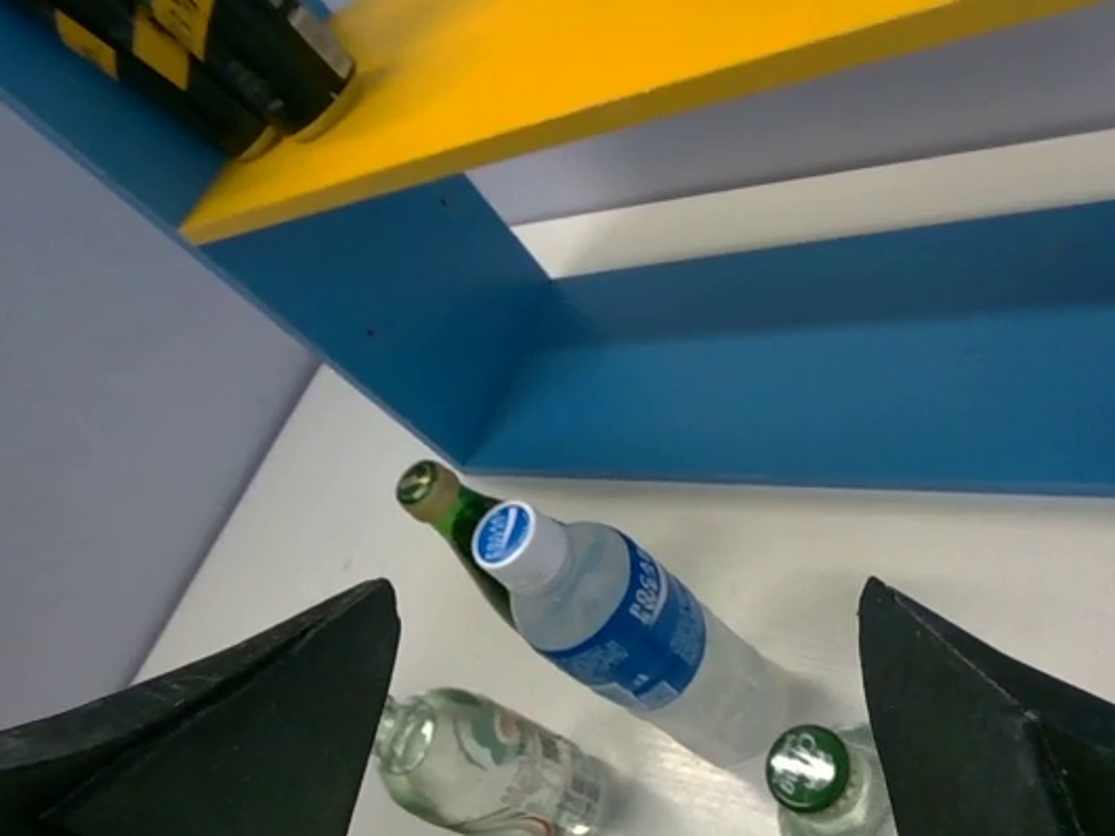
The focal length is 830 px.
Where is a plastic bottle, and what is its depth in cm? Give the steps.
Pixel: (597, 603)
Edge pixels: (587, 684), (670, 576)
Apparent size = sqrt((670 - 587)**2 + (684 - 576)**2) = 136 px
Real size ~ 5.6 cm
Distance from the camera = focal length * real size / apparent size = 830 * 5.6 / 136 = 34.2 cm
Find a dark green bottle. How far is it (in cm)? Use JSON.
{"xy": [433, 494], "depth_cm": 38.0}
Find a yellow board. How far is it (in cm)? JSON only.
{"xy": [471, 82], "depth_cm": 36.9}
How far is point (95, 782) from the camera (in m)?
0.071
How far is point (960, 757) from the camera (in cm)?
9.8
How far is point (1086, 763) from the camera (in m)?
0.070
